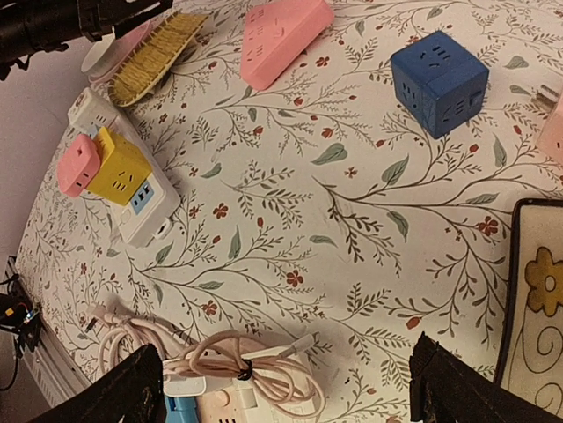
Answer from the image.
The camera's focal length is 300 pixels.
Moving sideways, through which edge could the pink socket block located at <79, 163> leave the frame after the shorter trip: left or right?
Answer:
left
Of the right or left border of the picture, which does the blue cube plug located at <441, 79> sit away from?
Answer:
left
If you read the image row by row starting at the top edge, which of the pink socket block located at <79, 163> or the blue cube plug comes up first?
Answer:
the blue cube plug
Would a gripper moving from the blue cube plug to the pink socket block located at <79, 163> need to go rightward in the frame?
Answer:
no
